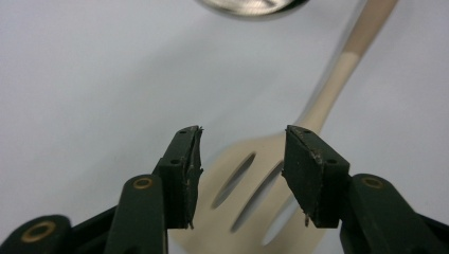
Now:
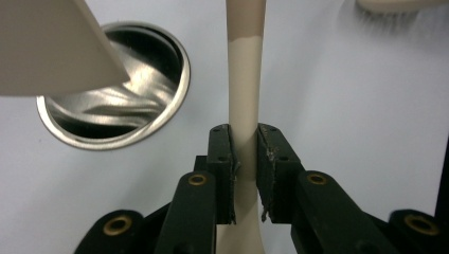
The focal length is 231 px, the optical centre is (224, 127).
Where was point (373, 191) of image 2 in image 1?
out of view
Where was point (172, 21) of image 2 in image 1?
out of view
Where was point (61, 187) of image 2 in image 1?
[195, 29]
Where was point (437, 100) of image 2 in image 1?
out of view
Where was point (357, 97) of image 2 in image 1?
out of view
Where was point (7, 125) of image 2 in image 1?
out of view
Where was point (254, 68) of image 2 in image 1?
moved
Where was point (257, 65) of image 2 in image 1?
moved
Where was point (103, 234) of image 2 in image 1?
on the gripper
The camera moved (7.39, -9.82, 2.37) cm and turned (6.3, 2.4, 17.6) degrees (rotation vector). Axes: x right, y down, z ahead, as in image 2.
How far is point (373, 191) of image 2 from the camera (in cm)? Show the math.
Same point in image 1: out of view, so can't triangulate
Depth by eye ≈ 17.5 cm
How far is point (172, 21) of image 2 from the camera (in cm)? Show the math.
Same point in image 1: out of view, so can't triangulate
Depth by eye ≈ 25.2 cm
